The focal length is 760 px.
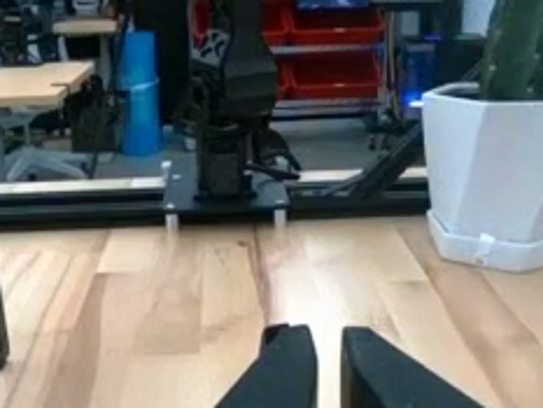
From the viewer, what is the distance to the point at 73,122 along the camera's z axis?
2.364 metres

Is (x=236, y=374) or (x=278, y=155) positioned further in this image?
(x=278, y=155)

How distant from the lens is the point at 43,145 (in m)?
2.557

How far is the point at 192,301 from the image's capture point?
1.920 feet

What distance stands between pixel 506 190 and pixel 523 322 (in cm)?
12.0

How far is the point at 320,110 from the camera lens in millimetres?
4849

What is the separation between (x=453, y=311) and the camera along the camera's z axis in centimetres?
56.3

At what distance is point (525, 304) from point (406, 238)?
0.524 ft

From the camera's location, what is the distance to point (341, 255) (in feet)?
2.206

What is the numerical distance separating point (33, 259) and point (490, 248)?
40.2cm

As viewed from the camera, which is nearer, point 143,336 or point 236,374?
point 236,374

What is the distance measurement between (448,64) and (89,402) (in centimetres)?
342.1

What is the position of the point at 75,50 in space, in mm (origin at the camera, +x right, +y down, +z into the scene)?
(-1195, -933, 4619)

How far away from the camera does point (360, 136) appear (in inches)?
178.53

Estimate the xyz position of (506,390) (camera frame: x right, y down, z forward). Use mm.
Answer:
(142, 113, 454)

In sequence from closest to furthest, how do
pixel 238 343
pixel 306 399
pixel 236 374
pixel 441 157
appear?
pixel 306 399
pixel 236 374
pixel 238 343
pixel 441 157

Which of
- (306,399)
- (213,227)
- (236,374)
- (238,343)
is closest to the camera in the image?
(306,399)

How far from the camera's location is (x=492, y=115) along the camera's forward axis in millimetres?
592

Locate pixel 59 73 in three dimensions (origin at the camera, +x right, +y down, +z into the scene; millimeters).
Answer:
(-679, -415, 2421)

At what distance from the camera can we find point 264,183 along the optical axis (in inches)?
31.37

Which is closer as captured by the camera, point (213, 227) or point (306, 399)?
point (306, 399)

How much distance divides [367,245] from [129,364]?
28.1 cm
